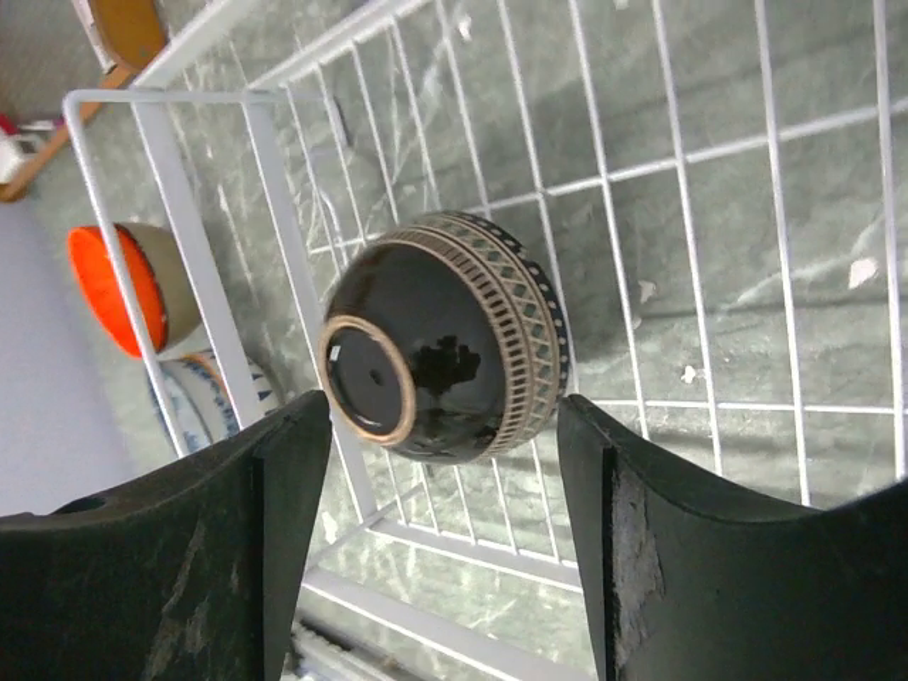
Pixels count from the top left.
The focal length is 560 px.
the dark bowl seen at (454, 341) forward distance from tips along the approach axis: 4cm.
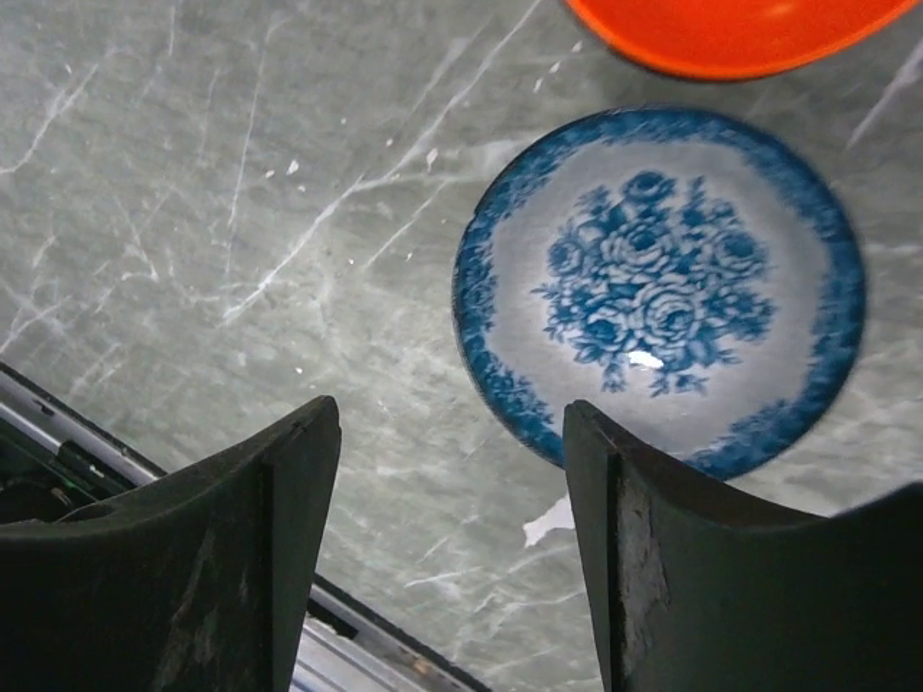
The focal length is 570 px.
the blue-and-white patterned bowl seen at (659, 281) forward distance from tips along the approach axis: 7cm.
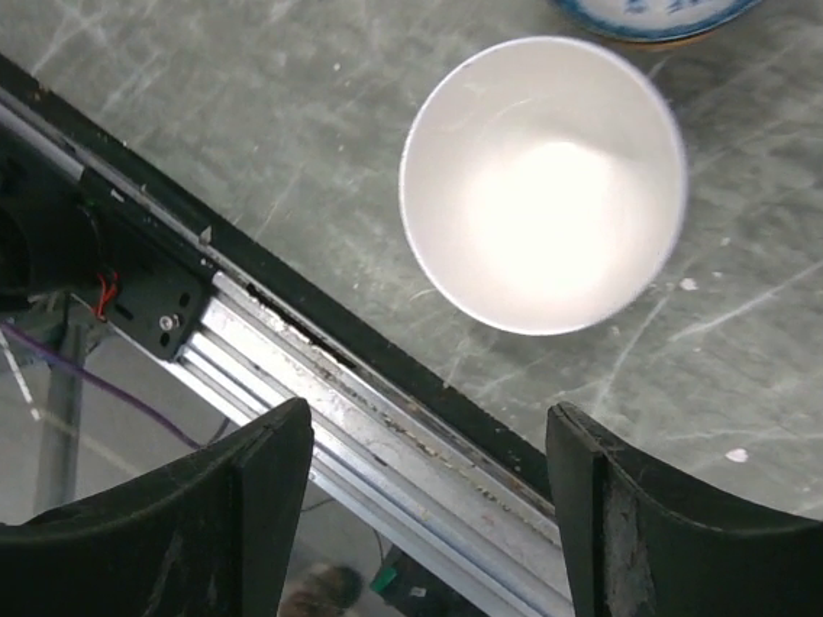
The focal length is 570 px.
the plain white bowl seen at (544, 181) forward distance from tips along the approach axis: 15cm.
